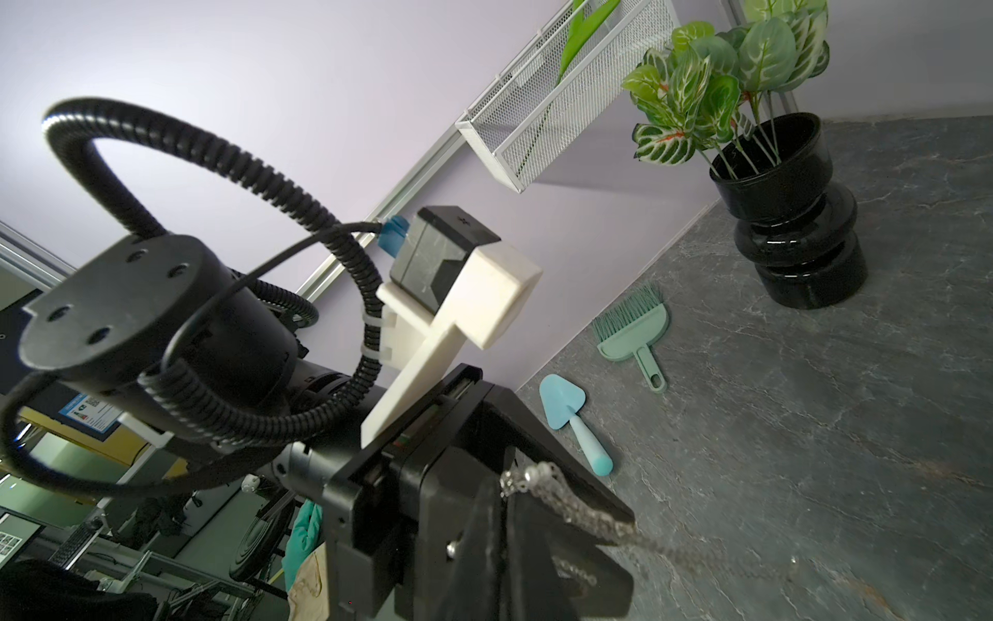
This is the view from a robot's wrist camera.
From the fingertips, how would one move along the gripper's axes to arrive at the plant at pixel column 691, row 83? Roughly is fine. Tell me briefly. I'd say 17 cm right, 11 cm up and 30 cm forward.
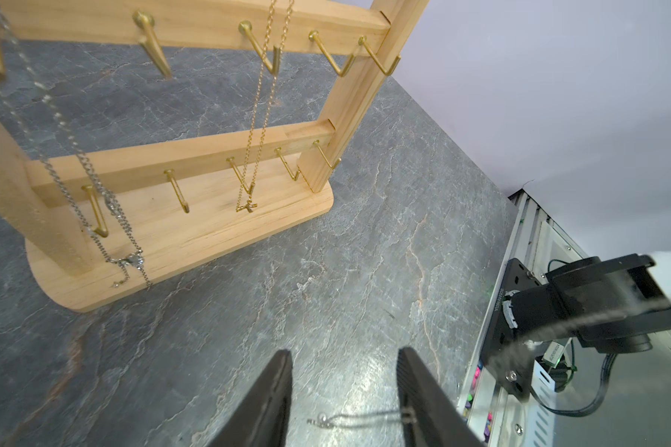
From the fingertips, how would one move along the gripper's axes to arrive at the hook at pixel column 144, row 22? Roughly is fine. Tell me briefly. I'd say 8 cm left, 11 cm up and 6 cm forward.
